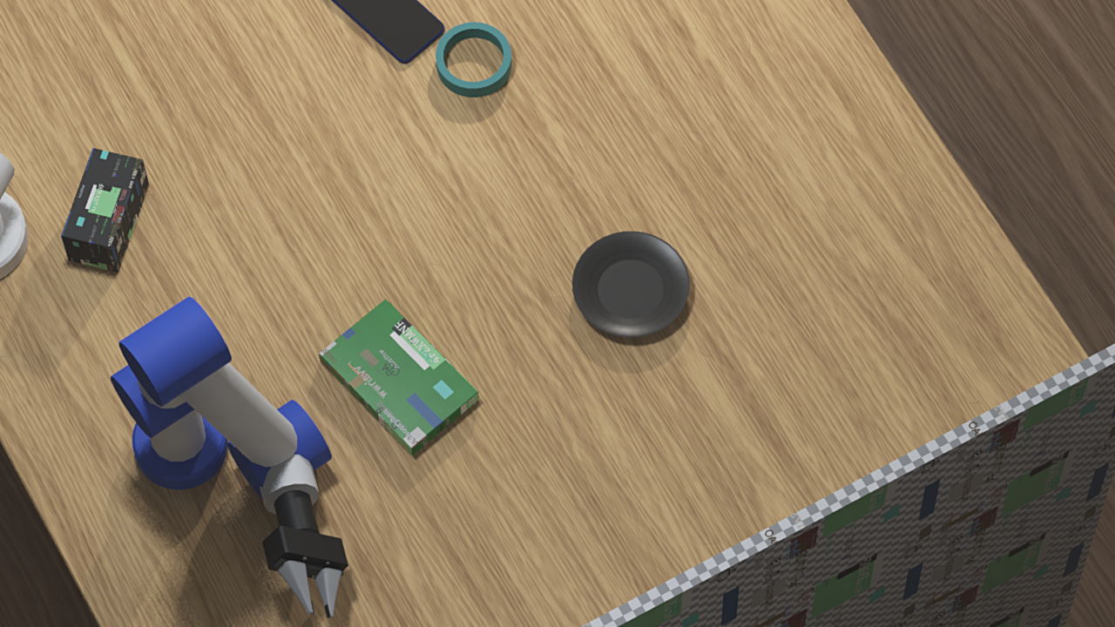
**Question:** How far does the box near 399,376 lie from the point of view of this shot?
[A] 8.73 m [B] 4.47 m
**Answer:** B

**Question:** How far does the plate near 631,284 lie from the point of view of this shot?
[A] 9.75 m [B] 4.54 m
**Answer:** B

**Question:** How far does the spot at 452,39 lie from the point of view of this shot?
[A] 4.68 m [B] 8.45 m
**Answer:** A

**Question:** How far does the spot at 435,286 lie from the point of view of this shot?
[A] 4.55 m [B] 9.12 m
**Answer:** A

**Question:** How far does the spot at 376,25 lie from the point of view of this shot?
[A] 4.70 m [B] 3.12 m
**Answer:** A

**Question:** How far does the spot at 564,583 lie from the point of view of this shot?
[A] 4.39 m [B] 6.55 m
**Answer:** A

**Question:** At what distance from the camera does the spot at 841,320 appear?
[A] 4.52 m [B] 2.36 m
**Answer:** A

